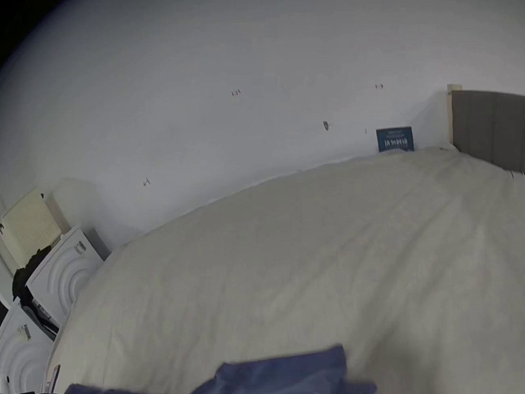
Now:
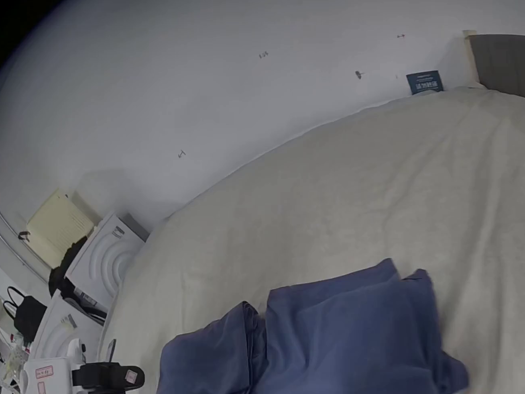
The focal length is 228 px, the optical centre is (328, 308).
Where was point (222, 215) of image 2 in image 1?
[156, 268]
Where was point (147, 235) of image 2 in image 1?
[106, 255]
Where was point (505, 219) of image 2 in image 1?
[382, 341]
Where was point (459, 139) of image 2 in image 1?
[384, 218]
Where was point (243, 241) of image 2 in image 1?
[158, 310]
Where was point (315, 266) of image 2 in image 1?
[194, 362]
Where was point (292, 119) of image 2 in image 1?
[250, 164]
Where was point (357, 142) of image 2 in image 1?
[286, 210]
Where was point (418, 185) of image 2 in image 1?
[308, 283]
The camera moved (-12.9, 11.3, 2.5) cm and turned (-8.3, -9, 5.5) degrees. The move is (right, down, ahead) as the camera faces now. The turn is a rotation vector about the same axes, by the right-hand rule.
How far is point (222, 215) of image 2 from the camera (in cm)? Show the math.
Match in image 1: (156, 268)
Lens distortion: too large to triangulate
Depth ≈ 57.9 cm
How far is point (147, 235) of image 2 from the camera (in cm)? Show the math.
Match in image 1: (106, 255)
Lens distortion: too large to triangulate
Depth ≈ 127.7 cm
